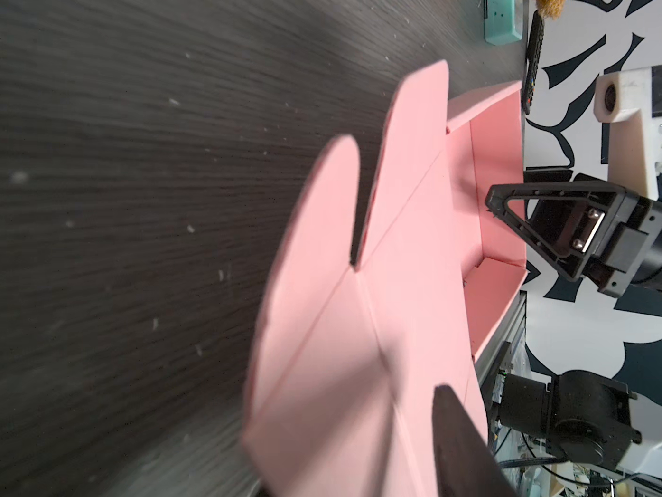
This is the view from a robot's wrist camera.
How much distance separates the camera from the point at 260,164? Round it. ~12 cm.
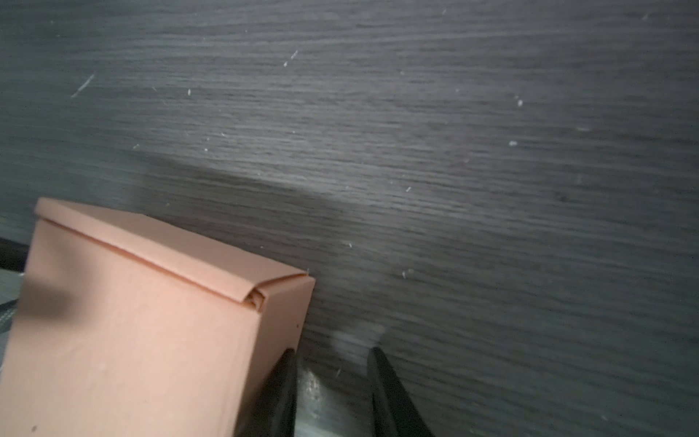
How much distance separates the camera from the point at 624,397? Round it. ~8 cm.
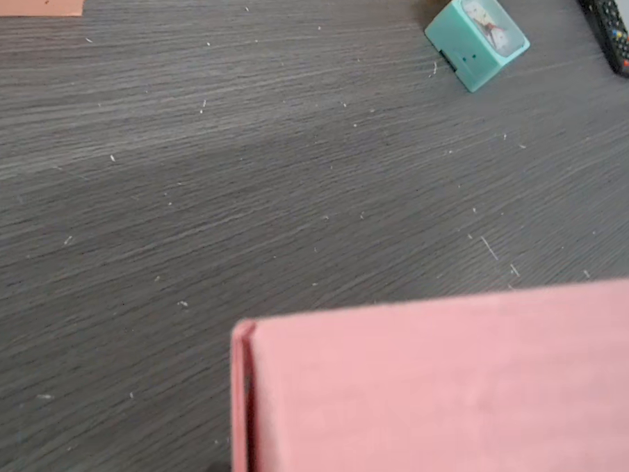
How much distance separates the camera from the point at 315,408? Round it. ~6 cm.
